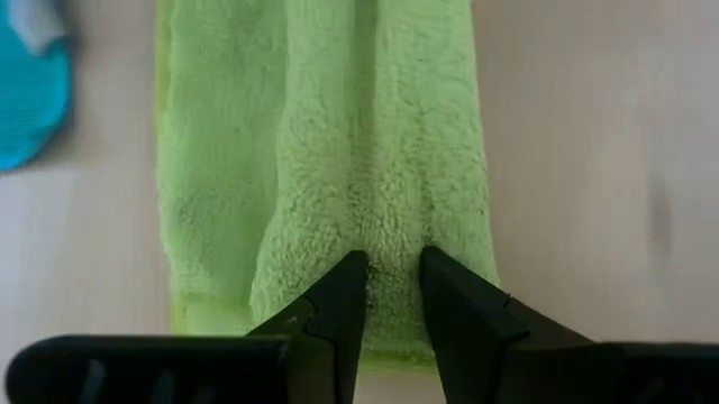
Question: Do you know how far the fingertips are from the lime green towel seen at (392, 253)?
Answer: 8 mm

